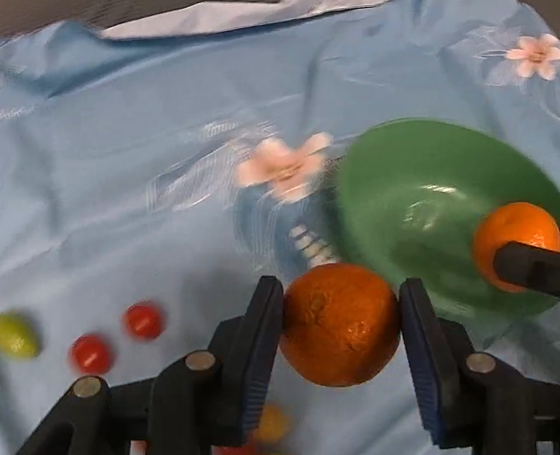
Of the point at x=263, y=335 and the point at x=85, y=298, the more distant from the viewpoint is the point at x=85, y=298.
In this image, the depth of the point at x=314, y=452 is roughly 0.22 metres.
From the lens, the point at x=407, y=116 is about 0.46 metres away.
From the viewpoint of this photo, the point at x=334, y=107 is 0.44 metres away.
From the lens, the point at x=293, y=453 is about 0.22 metres away.
